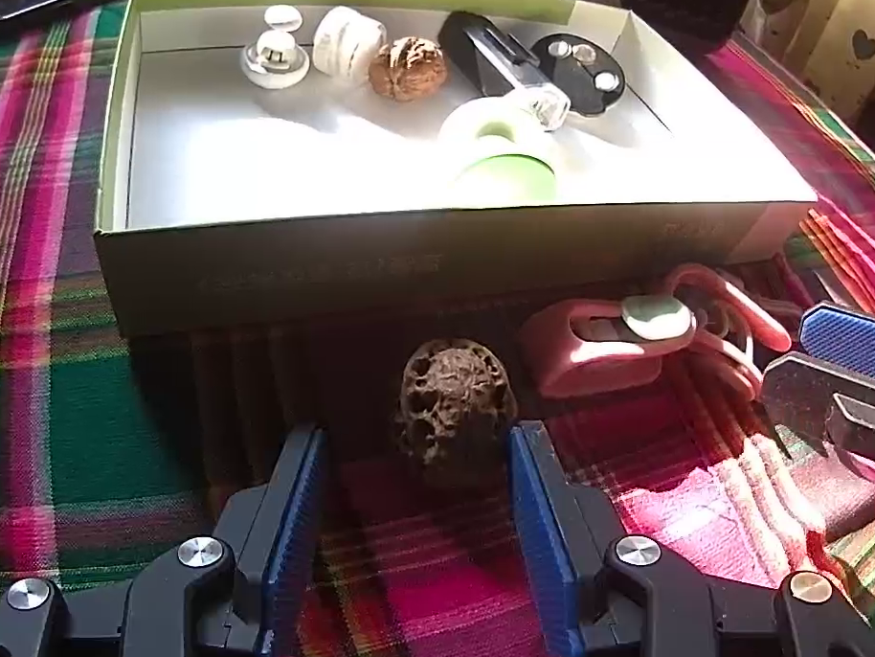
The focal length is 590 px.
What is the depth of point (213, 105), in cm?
19.8
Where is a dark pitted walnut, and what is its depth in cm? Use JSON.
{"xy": [456, 413], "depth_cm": 11.8}
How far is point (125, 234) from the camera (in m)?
0.109
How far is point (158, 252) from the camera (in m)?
0.115
